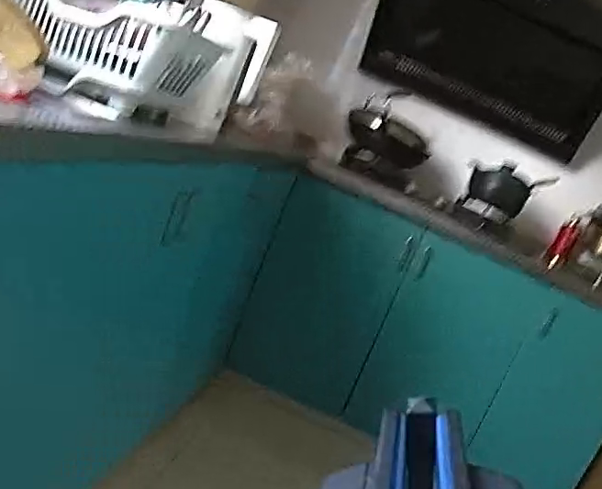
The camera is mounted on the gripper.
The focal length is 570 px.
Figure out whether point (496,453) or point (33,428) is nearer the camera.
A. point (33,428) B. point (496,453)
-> A
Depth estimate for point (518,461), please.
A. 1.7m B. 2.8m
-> A
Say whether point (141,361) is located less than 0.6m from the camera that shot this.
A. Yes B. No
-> B
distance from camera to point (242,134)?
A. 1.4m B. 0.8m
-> A
